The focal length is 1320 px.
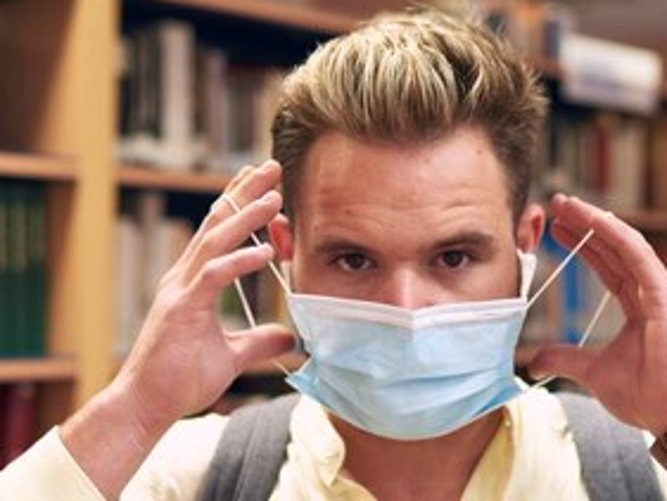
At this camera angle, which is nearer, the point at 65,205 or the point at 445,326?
the point at 445,326

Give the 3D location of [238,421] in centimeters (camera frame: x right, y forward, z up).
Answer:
(-10, 139, -18)

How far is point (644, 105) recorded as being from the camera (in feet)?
12.0

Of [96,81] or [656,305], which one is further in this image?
[96,81]

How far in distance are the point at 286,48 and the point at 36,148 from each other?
74 cm

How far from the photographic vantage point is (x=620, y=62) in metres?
3.60

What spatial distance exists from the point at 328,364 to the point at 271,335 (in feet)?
0.21

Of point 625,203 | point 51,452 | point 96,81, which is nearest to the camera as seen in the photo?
point 51,452

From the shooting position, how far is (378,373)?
1.29m

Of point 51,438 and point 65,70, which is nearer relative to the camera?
point 51,438

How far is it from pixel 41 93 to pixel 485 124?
161 cm

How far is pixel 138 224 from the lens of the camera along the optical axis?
2.86 m

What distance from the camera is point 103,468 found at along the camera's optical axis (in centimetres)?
118

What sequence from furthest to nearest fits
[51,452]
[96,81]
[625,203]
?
1. [625,203]
2. [96,81]
3. [51,452]

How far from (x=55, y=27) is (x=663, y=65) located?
6009mm

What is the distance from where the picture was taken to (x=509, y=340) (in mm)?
1335

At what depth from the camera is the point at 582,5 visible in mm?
7085

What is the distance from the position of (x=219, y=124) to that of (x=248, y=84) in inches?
5.1

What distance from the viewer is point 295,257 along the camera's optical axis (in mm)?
1339

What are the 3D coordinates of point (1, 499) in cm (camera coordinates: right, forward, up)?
(-29, 117, -22)

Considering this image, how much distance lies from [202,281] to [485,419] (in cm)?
35

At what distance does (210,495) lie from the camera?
1.32 meters

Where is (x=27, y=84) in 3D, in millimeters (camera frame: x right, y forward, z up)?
(-623, 2760, 337)
